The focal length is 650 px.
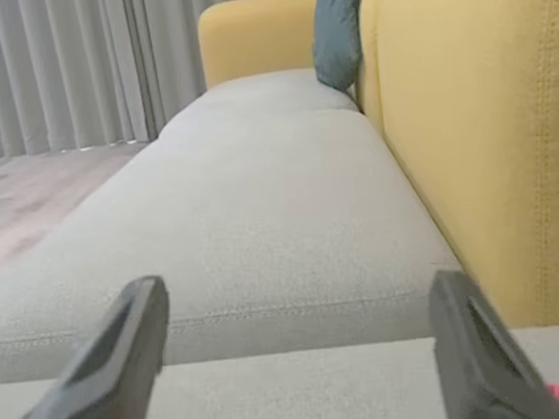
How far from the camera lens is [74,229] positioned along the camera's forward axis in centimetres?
87.4

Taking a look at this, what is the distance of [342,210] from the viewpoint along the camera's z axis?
2.570 ft

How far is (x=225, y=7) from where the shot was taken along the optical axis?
9.621ft

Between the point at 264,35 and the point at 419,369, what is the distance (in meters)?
2.590

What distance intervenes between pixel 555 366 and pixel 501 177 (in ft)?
0.756

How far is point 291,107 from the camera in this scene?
1721mm

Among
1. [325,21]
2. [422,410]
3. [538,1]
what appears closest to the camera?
[422,410]

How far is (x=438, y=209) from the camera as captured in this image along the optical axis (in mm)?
871

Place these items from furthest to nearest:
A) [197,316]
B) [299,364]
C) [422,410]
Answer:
[197,316] → [299,364] → [422,410]

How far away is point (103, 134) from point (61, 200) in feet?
4.323

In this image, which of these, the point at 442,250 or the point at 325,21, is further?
the point at 325,21

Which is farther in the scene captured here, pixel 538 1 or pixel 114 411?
pixel 538 1

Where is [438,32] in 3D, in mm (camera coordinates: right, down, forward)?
(193, -216, 803)

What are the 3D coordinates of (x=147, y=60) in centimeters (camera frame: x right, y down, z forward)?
(-75.8, -85.1, 378.9)

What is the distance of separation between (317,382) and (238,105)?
1.553 m

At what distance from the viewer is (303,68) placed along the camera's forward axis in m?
2.817

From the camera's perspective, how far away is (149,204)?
2.975ft

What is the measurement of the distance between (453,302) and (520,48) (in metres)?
0.477

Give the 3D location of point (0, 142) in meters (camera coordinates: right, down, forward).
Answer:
(-1.667, -0.399, 3.934)

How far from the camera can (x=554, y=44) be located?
499 millimetres

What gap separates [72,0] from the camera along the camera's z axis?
369.5 cm

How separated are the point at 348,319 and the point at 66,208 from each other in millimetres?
2100

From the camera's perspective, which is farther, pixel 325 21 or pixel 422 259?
pixel 325 21
